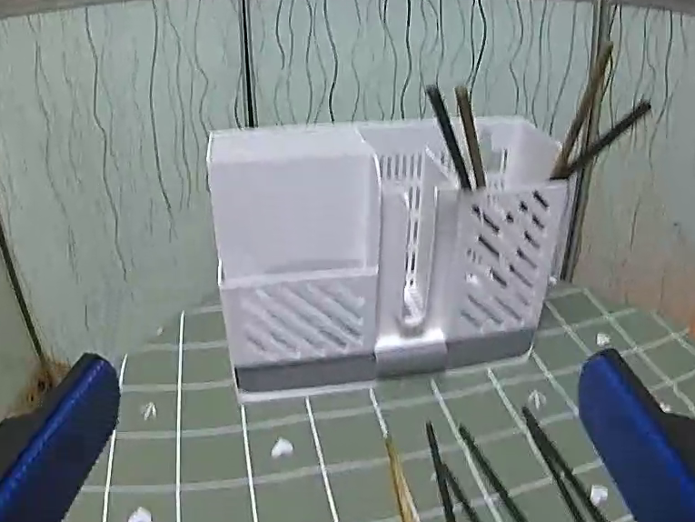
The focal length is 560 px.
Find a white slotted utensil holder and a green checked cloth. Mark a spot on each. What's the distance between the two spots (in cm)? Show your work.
White slotted utensil holder: at (383, 260), depth: about 36.8 cm
Green checked cloth: at (209, 513), depth: about 30.4 cm
Gap across the image: about 19.1 cm
Depth gap = 36.8 - 30.4 = 6.4 cm
Straight-line distance = sqrt(gap across the image^2 + depth gap^2) = sqrt(19.1^2 + 6.4^2) = 20.1 cm
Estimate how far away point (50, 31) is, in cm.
66.3
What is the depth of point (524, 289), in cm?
39.7
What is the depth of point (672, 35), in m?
0.623
